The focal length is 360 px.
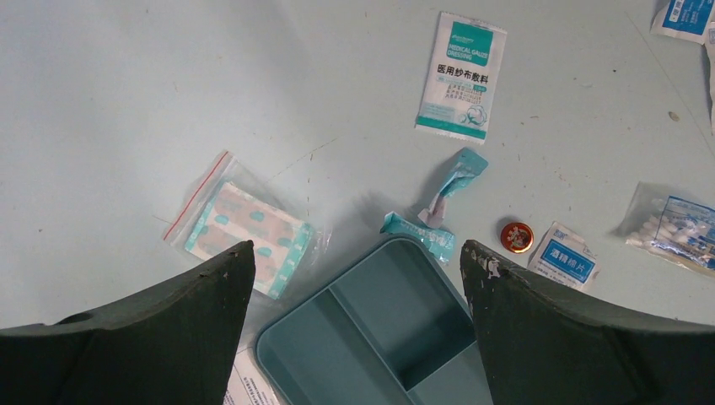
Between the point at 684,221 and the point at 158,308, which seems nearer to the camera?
the point at 158,308

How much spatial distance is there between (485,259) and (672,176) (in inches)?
11.97

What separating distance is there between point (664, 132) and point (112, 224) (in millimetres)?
479

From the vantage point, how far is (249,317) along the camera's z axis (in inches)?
11.83

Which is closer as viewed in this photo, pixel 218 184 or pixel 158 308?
pixel 158 308

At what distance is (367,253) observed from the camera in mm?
284

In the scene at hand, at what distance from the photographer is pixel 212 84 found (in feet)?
0.990

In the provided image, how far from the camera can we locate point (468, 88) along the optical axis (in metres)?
0.306

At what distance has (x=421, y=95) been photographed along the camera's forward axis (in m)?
0.307

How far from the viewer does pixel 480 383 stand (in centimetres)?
30.0

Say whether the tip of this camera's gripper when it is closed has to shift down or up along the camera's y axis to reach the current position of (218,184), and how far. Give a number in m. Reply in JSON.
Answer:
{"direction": "up", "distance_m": 0.035}

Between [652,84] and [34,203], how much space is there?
0.535 metres

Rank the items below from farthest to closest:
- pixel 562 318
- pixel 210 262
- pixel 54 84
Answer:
pixel 54 84 > pixel 210 262 > pixel 562 318

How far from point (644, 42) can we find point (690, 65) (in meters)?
0.045

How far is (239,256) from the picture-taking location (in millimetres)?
129

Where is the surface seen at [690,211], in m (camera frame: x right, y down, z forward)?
(0.276, 0.007, 0.300)

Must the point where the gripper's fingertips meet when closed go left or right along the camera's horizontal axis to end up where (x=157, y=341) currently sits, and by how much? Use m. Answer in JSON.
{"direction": "left", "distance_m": 0.042}

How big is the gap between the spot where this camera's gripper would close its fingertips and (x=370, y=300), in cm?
16.6

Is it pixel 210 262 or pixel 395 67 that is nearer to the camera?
pixel 210 262

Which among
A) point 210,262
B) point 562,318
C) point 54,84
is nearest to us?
point 562,318

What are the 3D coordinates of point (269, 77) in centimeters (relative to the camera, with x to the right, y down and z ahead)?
(-7.6, -10.5, 30.3)

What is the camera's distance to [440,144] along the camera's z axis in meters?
0.308

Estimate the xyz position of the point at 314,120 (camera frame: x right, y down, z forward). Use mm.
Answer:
(-39, -69, 304)

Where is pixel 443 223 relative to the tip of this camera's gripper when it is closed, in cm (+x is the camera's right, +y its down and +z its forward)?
(7.3, -0.2, 15.8)

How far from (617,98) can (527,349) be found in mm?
315

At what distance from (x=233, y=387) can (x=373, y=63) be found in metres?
0.283

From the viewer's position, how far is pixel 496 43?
30.8 cm
